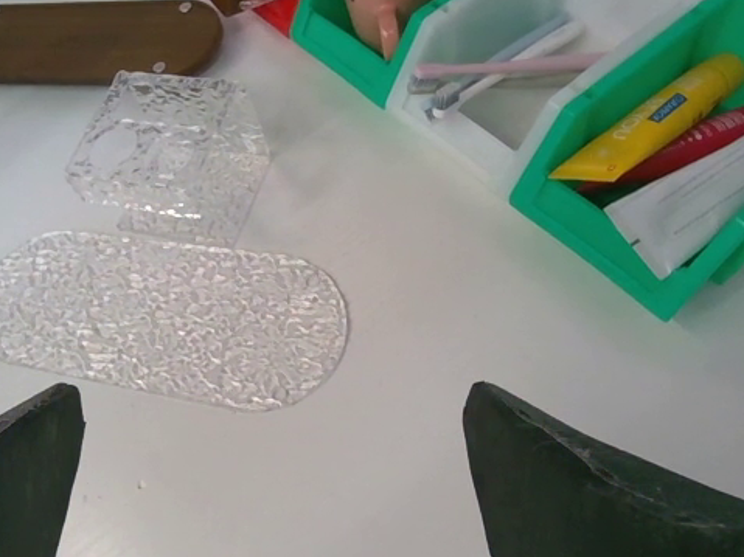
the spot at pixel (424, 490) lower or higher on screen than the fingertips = lower
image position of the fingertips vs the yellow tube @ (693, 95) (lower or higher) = lower
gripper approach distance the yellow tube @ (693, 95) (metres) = 0.28
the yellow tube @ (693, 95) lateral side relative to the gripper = right
